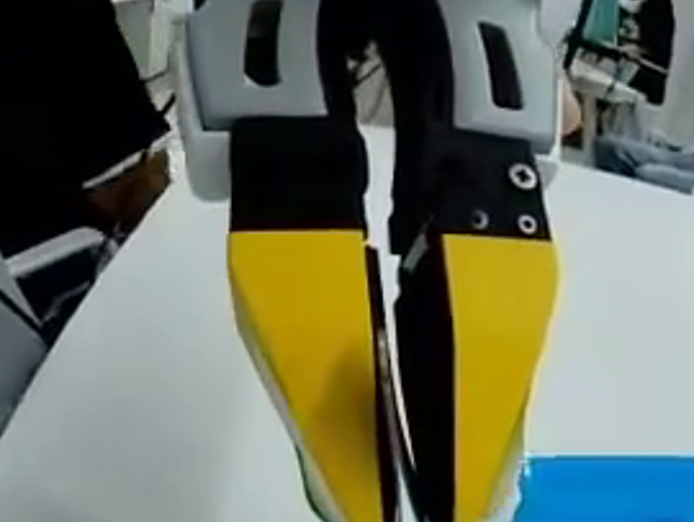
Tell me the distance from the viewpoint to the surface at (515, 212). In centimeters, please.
Roughly 9.1 cm.
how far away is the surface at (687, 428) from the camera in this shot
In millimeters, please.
About 307 mm from the camera.
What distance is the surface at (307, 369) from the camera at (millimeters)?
Around 75 mm.
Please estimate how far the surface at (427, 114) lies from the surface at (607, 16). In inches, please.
They're about 77.7 in apart.
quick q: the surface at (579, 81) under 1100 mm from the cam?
no
